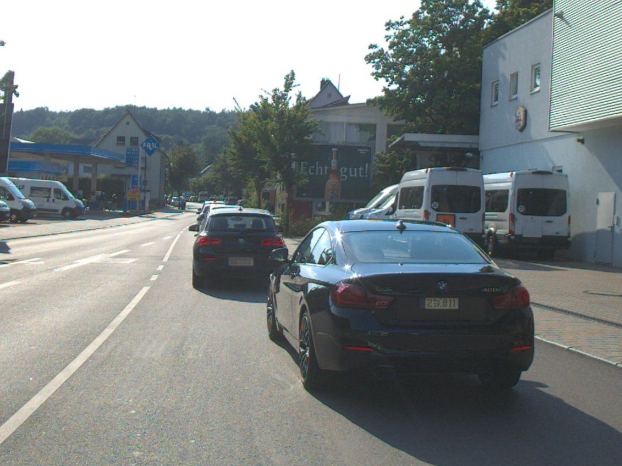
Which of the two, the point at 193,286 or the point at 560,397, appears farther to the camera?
the point at 193,286

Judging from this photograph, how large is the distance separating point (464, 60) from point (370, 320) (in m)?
36.6

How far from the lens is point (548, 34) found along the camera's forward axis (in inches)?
1289

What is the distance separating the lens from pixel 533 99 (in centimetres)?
3407

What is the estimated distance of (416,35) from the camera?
42.9m

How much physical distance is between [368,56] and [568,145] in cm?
1623

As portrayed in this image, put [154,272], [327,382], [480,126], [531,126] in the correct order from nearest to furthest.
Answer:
[327,382]
[154,272]
[531,126]
[480,126]

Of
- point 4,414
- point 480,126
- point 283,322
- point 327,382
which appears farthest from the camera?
point 480,126

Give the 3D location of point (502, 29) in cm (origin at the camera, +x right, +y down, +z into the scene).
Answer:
(947, -962, 4459)

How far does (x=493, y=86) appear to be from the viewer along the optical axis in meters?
39.2

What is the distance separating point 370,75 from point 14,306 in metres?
35.1

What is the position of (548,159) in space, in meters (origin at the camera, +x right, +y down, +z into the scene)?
(8.45, -2.52, 32.51)

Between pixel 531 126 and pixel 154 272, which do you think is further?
pixel 531 126

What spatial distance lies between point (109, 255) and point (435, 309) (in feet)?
67.3

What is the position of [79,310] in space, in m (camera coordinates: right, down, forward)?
(-3.24, 1.04, 12.26)

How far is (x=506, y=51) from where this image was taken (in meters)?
37.4

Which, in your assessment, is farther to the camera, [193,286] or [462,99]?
[462,99]

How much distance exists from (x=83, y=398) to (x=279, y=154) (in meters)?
34.4

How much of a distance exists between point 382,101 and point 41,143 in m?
36.8

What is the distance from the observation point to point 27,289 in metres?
15.1

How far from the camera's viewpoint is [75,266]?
2080cm

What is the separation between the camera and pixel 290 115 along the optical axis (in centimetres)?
4084

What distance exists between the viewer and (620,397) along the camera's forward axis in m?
7.53
